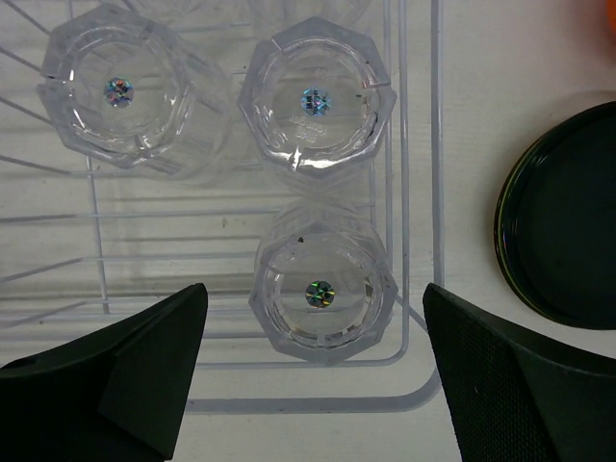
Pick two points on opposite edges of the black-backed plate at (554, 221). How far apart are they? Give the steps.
Physical size ≈ 12.9 cm
Opposite edges: (555, 127), (555, 320)
Apparent size = 320 − 127 = 193 px
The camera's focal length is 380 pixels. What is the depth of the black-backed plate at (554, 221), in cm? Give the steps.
Distance from the camera = focal length × physical size / apparent size = 380 × 12.9 / 193 = 25.4 cm
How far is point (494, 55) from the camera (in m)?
0.253
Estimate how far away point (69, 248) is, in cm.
28.5
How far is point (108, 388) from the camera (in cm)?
8.0
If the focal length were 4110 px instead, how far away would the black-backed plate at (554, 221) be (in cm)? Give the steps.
Distance from the camera = focal length × physical size / apparent size = 4110 × 12.9 / 193 = 274.7 cm
